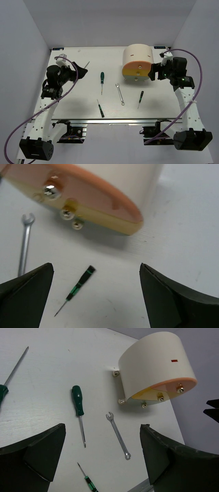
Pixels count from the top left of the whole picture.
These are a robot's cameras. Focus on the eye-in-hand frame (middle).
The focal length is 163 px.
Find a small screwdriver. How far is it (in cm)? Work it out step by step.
Pixel: (79, 285)
Edges: (55, 316), (93, 266)
Apparent size = √((93 - 55)² + (316 - 266)²) = 63 px
Physical size ≈ 14.7 cm
Distance from the camera = focal length × physical size / apparent size = 163 × 14.7 / 63 = 38.0 cm
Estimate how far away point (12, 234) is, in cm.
40.4
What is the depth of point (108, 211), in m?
0.207
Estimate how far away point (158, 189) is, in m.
0.391
